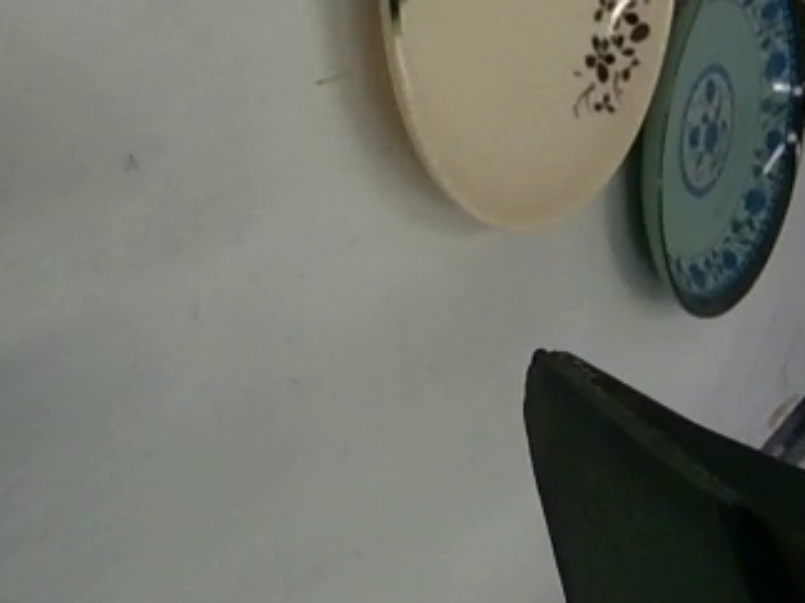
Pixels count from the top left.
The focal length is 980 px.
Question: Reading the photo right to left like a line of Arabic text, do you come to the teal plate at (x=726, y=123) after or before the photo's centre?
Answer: before

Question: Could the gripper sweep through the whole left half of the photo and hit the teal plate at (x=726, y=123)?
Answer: no

